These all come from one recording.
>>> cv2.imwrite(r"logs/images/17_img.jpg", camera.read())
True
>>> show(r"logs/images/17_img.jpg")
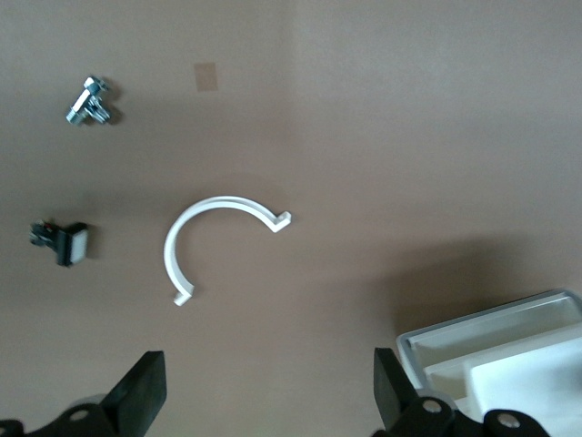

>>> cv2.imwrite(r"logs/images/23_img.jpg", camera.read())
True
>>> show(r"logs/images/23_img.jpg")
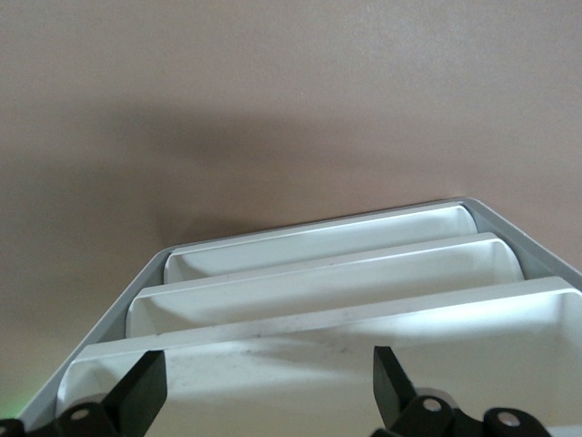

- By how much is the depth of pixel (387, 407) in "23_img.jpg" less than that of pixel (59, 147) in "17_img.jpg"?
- 11.2 in.
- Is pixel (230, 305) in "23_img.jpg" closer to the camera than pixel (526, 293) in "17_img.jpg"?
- Yes.
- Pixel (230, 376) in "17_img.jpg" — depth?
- Around 22.1 in.
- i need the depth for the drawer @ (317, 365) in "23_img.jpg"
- Around 6.8 in.
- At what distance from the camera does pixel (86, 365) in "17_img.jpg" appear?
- Around 20.9 in.
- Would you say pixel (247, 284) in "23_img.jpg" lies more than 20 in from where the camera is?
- No.
